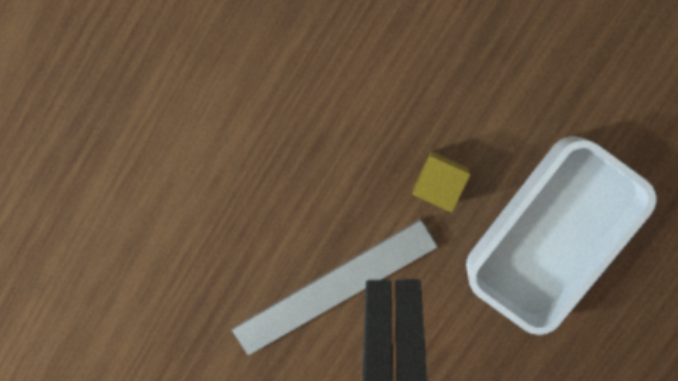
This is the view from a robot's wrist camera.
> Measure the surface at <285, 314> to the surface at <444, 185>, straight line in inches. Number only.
5.1
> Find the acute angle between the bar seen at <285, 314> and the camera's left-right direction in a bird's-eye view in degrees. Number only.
32
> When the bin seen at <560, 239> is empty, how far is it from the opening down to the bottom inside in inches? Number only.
0.8
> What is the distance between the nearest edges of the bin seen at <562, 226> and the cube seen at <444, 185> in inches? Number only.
1.1
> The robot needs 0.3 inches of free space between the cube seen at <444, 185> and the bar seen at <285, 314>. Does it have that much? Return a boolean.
True
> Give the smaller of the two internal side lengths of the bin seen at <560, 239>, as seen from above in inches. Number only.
2.0
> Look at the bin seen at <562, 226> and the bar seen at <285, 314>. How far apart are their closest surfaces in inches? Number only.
0.8
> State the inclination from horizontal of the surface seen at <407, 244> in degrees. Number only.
0
